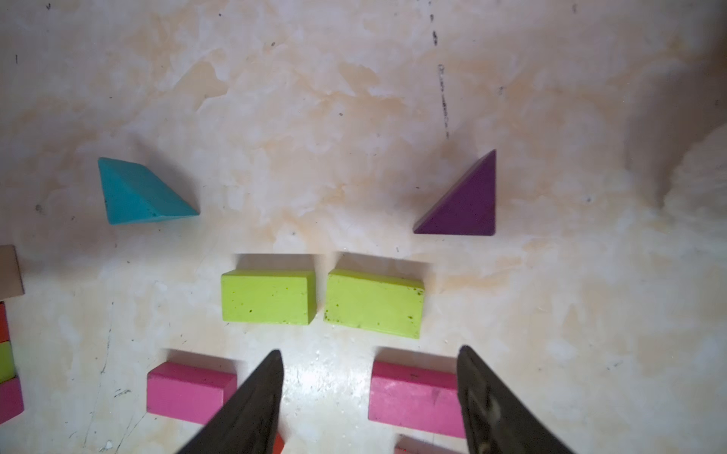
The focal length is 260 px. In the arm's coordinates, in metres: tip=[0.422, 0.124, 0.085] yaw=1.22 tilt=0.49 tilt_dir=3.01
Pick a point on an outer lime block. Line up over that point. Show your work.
Outer lime block: at (369, 301)
Spot straight below the gripper: (377, 314)
Offset right in the image ≈ -0.005 m
Offset up in the image ≈ 0.008 m
Image right, in the arm's axes = (cos(yaw), sin(yaw)) = (cos(1.22), sin(1.22)) = (0.344, 0.939)
Image up, in the arm's axes = (-sin(yaw), cos(yaw)) = (-0.939, 0.344)
Move = offset right * image right + offset up * image up = -0.005 * (0.344, 0.939) + 0.008 * (-0.939, 0.344) = (-0.009, -0.002) m
Target = tip + move = (0.422, 0.124) + (-0.009, -0.002) = (0.413, 0.122) m
Distance to move = sqrt((-0.009)^2 + (-0.002)^2) = 0.009 m
Lined up before moving (within 0.02 m)? 0.009 < 0.02, so yes
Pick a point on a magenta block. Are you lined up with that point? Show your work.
Magenta block: at (412, 398)
Spot straight below the gripper: (377, 314)
Offset right in the image ≈ 0.021 m
Offset up in the image ≈ -0.047 m
Image right, in the arm's axes = (cos(yaw), sin(yaw)) = (cos(1.22), sin(1.22)) = (0.344, 0.939)
Image up, in the arm's axes = (-sin(yaw), cos(yaw)) = (-0.939, 0.344)
Move = offset right * image right + offset up * image up = 0.021 * (0.344, 0.939) + (-0.047) * (-0.939, 0.344) = (0.051, 0.004) m
Target = tip + move = (0.422, 0.124) + (0.051, 0.004) = (0.473, 0.128) m
Distance to move = sqrt(0.051^2 + 0.004^2) = 0.051 m
Lined up (within 0.02 m)? 0.051 >= 0.02, so no
